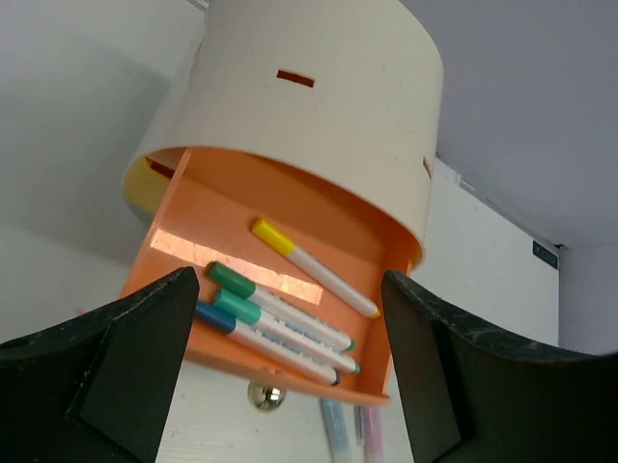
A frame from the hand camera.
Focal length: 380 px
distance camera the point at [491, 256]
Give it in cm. ~71.5 cm.
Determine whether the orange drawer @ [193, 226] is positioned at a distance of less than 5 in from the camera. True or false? False.
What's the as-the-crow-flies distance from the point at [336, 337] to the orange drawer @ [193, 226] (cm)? ~12.7 cm.
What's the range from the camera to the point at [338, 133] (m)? ~0.215 m.
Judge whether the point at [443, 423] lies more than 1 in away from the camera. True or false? True.
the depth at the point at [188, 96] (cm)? ~22.7 cm.
